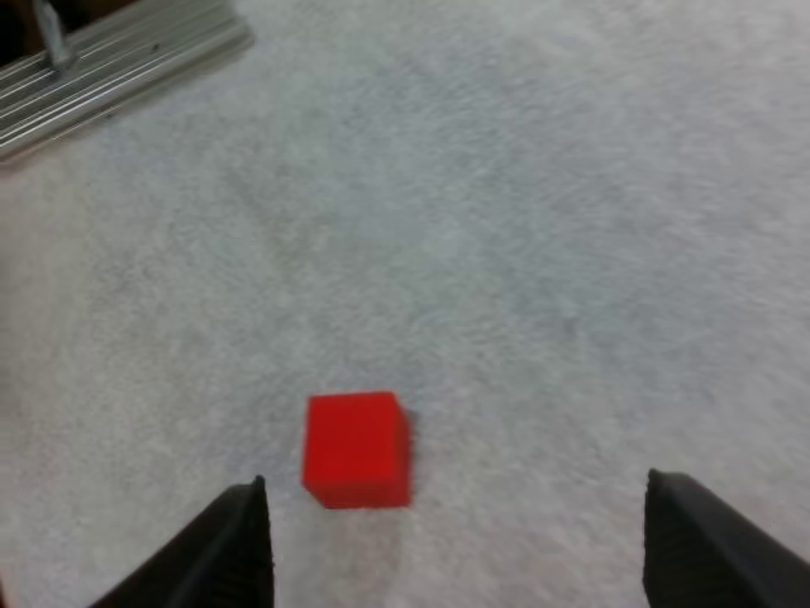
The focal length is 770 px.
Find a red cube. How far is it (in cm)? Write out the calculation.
Pixel: (357, 447)
Edges: (356, 393), (356, 507)
Apparent size = 507 − 393 = 114 px
Actual size ≈ 5.1 cm
Depth = focal length × actual size / apparent size = 770 × 5.1 / 114 = 34.4 cm
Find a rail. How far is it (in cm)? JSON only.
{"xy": [114, 51], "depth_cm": 52.3}
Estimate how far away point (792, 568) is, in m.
0.082
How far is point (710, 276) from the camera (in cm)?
38.0
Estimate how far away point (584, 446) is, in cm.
34.6
